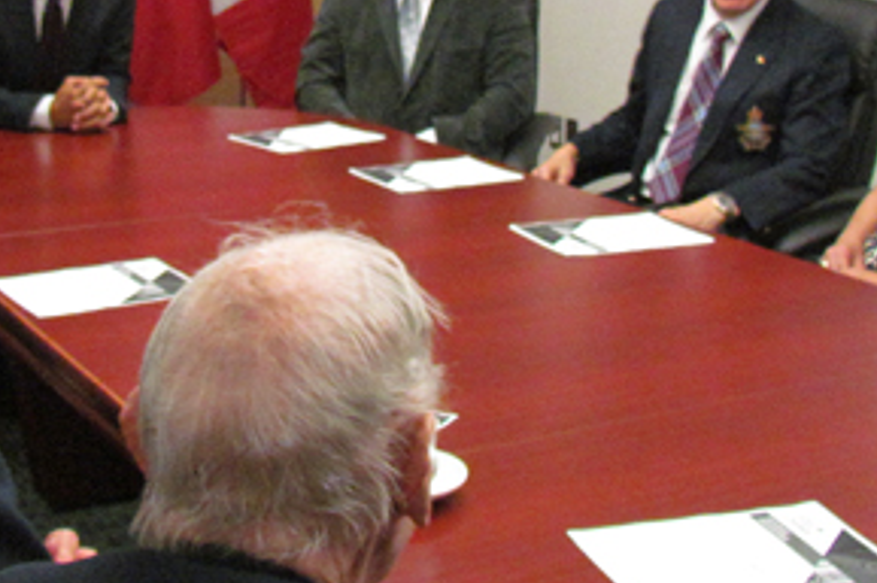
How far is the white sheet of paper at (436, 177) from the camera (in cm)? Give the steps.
Opposite edges: (349, 170), (523, 178)
Physical size ~ 36.4 cm
Size in pixels = sqrt((523 - 349)**2 + (178 - 170)**2) = 174 px
Focal length ~ 1490 px
Depth = focal length * physical size / size in pixels = 1490 * 36.4 / 174 = 311.7 cm
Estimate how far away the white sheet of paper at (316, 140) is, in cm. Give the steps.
Opposite edges: (227, 138), (385, 135)
Physical size ~ 37.6 cm
Size in pixels = sqrt((385 - 227)**2 + (138 - 135)**2) = 158 px
Depth = focal length * physical size / size in pixels = 1490 * 37.6 / 158 = 354.6 cm
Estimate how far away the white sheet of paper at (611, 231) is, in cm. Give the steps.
Opposite edges: (510, 226), (714, 240)
Physical size ~ 35.9 cm
Size in pixels = sqrt((714 - 510)**2 + (240 - 226)**2) = 204 px
Depth = focal length * physical size / size in pixels = 1490 * 35.9 / 204 = 262.2 cm
